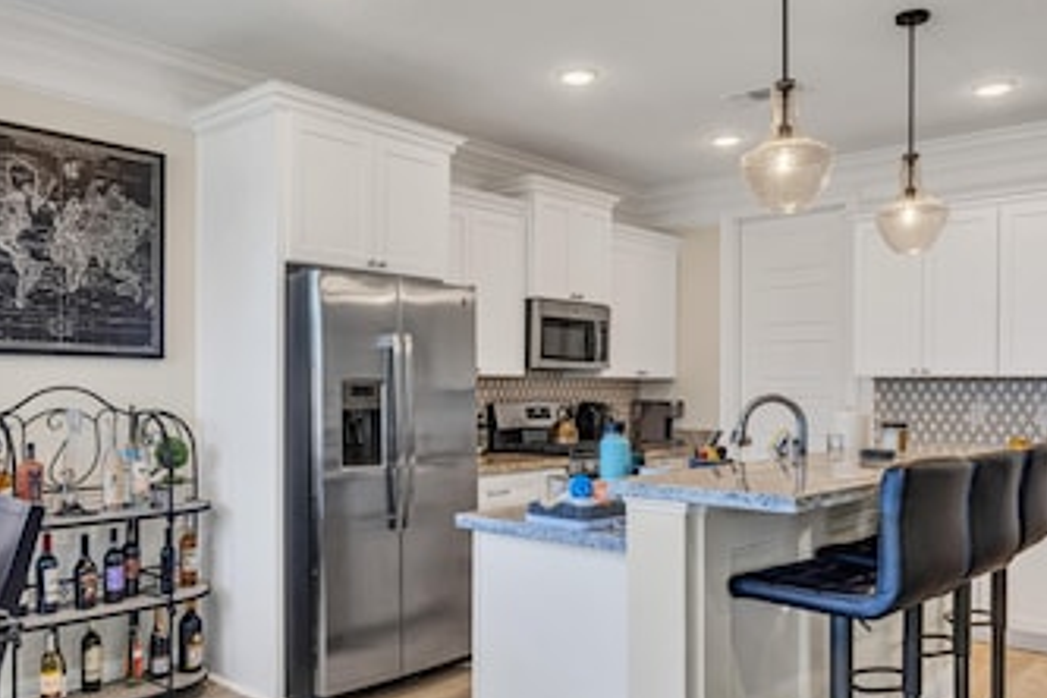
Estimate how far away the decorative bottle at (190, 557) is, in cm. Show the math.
Endpoints: (189, 520), (188, 587)
Actual size ~ 29.2 cm
Size in pixels = sqrt((189 - 188)**2 + (587 - 520)**2) = 67 px
Focal length ~ 940 px
Depth = focal length * actual size / size in pixels = 940 * 29.2 / 67 = 409.7 cm
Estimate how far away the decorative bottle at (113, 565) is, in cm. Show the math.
Endpoints: (114, 529), (113, 603)
Actual size ~ 29.2 cm
Size in pixels = sqrt((114 - 113)**2 + (603 - 529)**2) = 74 px
Depth = focal length * actual size / size in pixels = 940 * 29.2 / 74 = 370.9 cm
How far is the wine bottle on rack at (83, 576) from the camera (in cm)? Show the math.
Endpoints: (85, 534), (85, 609)
Actual size ~ 28.9 cm
Size in pixels = 609 - 534 = 75 px
Depth = focal length * actual size / size in pixels = 940 * 28.9 / 75 = 362.2 cm
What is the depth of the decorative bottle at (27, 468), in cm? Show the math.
Endpoints: (31, 442), (28, 500)
Actual size ~ 21.6 cm
Size in pixels = sqrt((31 - 28)**2 + (500 - 442)**2) = 58 px
Depth = focal length * actual size / size in pixels = 940 * 21.6 / 58 = 350.1 cm
